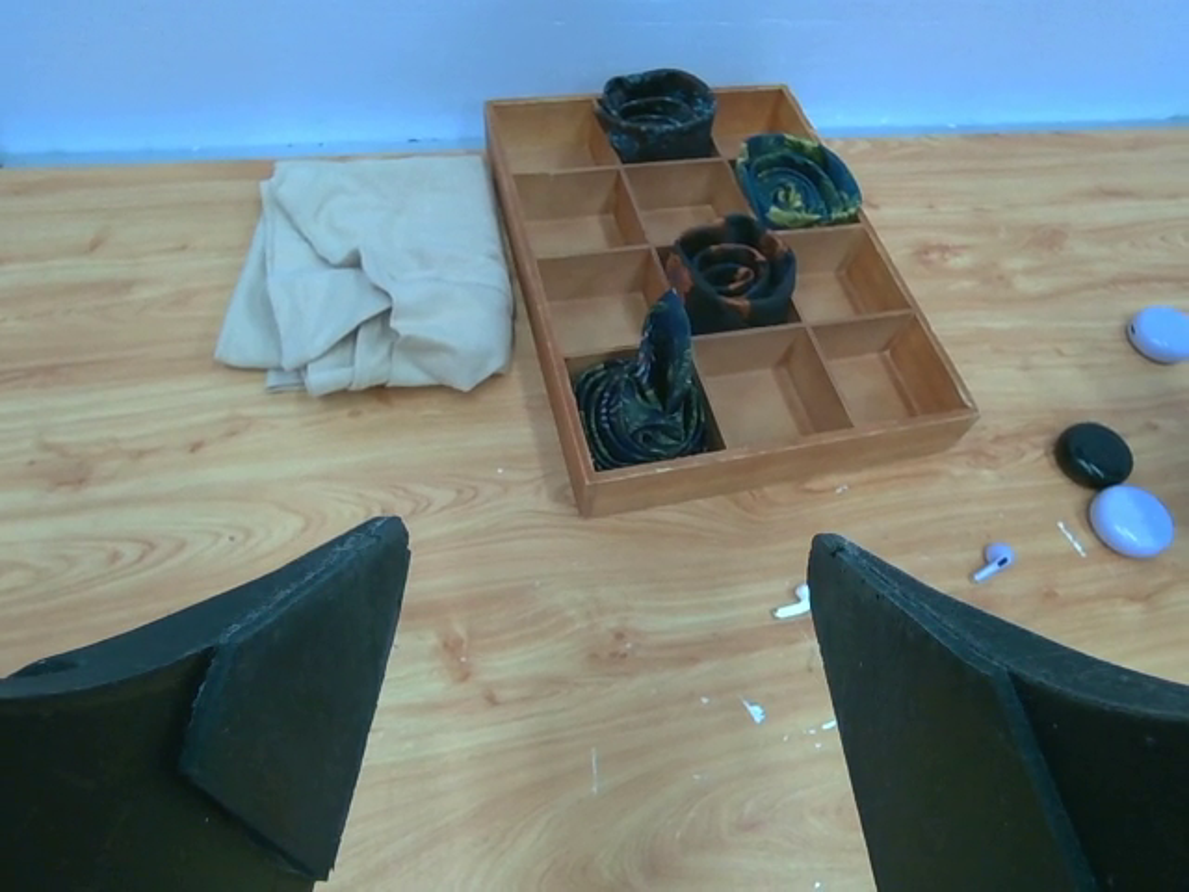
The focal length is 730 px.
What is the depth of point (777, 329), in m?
0.477
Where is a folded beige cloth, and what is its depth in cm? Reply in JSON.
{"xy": [381, 270], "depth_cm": 44.8}
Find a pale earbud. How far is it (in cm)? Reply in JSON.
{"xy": [994, 558], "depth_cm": 45.4}
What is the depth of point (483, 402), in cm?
48.3
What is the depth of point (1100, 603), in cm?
45.3
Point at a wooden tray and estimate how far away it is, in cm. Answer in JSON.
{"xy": [781, 465], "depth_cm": 44.7}
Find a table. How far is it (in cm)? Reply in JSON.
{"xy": [279, 502], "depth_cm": 43.3}
